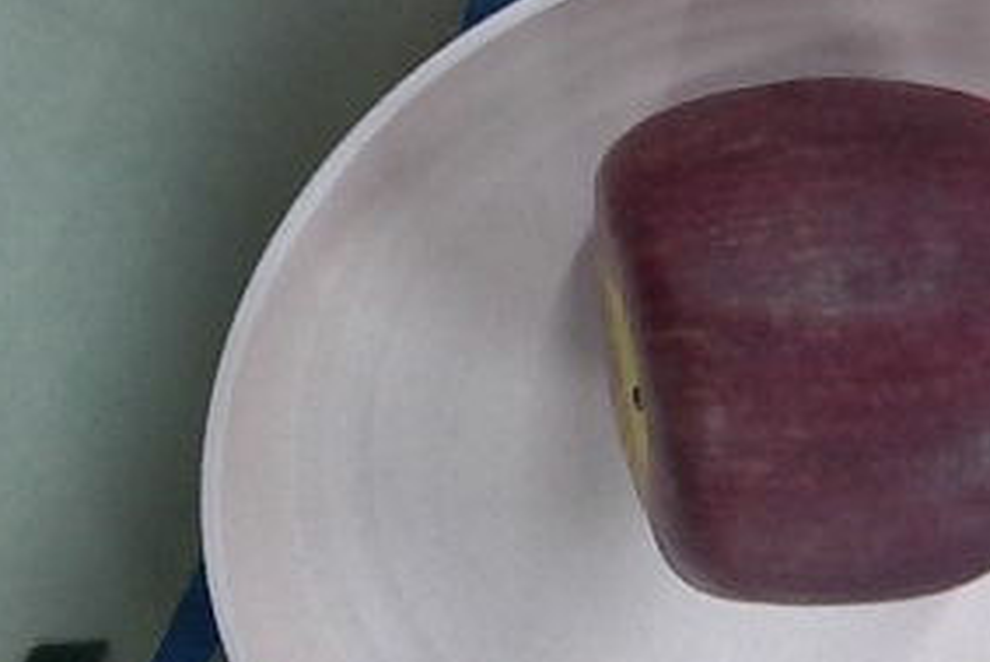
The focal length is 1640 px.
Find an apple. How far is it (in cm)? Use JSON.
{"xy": [851, 267], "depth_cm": 20.9}
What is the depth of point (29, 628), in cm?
30.3
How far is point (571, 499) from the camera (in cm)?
29.0
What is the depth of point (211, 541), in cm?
26.2
